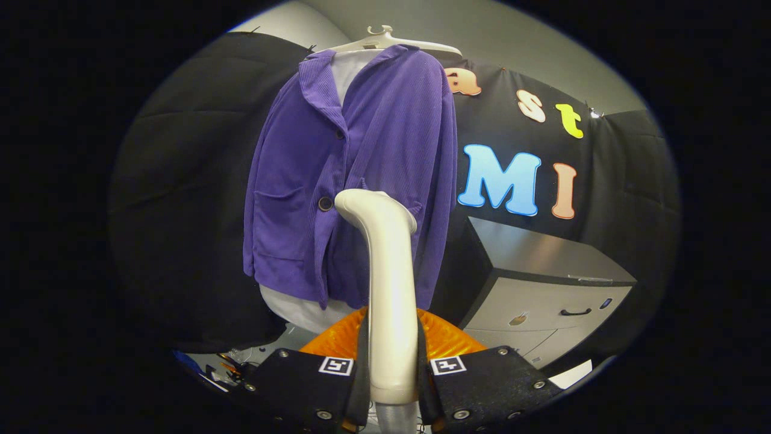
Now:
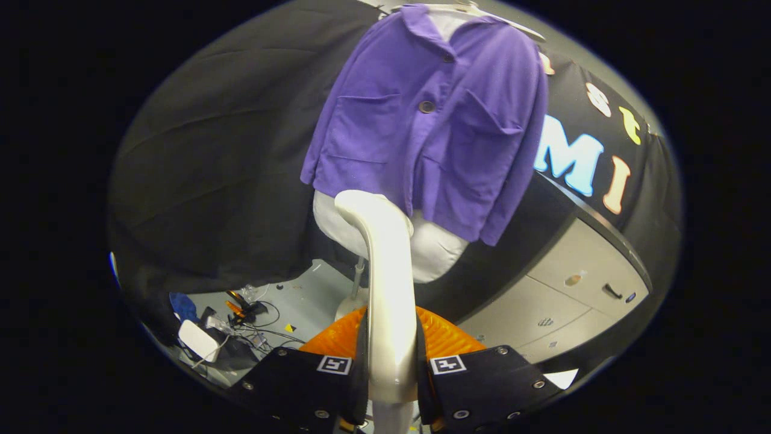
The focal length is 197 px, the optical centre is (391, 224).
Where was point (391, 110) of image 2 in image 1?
[298, 207]
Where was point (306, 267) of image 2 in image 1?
[282, 330]
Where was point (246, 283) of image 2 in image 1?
[230, 347]
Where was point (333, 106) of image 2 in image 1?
[252, 201]
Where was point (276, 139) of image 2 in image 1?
[223, 215]
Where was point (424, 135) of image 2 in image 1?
[324, 239]
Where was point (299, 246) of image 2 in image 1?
[268, 313]
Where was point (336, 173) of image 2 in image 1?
[269, 269]
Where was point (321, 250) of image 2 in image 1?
hidden
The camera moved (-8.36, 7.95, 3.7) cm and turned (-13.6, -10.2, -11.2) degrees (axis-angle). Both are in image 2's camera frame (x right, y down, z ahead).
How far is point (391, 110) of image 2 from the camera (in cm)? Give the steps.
Same point in image 1: (298, 207)
Lens distortion: too large to triangulate
Estimated depth ≈ 26.7 cm
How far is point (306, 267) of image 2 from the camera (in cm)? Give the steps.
Same point in image 1: (282, 330)
Lens distortion: too large to triangulate
Estimated depth ≈ 121.5 cm
